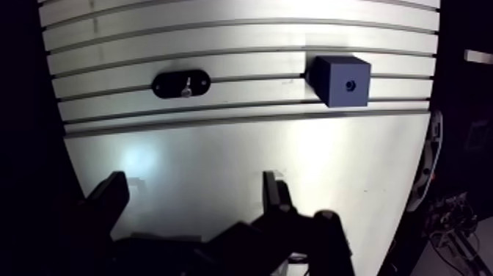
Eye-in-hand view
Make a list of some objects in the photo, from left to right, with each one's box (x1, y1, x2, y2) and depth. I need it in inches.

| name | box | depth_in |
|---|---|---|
| black oval plate | [151, 70, 211, 98] | 18.5 |
| silver key | [181, 77, 192, 98] | 17.4 |
| blue box | [307, 56, 370, 107] | 16.7 |

